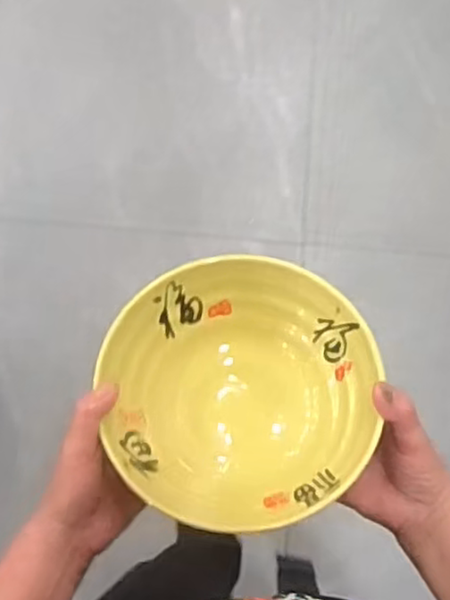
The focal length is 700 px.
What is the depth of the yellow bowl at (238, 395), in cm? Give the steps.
Edges: (93, 380), (384, 380)
Physical size ≈ 21.4 cm
Apparent size = 384 - 93 = 291 px
Depth = focal length × physical size / apparent size = 700 × 21.4 / 291 = 51.5 cm
